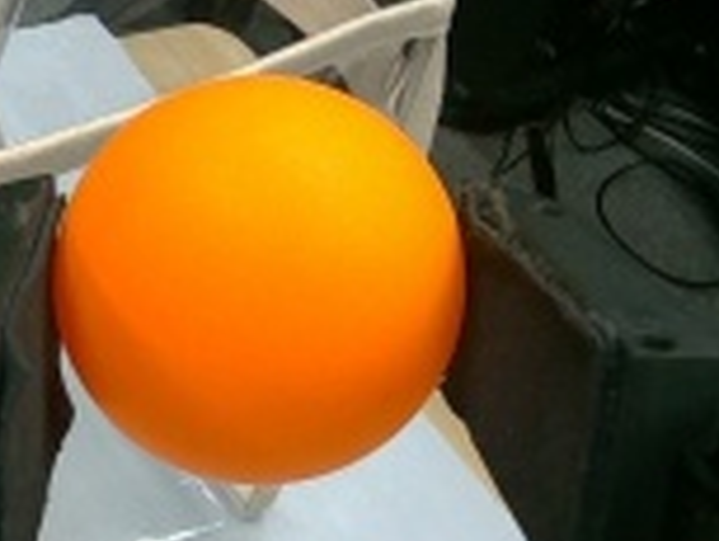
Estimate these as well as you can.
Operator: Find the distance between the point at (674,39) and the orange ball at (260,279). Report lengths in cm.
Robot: 204.8 centimetres
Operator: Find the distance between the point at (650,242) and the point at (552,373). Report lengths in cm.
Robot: 169.1 centimetres
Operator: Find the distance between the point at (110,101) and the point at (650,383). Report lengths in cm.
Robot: 45.8 centimetres
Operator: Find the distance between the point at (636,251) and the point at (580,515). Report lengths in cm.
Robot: 165.5 centimetres
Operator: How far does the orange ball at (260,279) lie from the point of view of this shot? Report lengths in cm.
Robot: I'd say 8.1 centimetres.
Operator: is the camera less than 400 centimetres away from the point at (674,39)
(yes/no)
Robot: Yes.
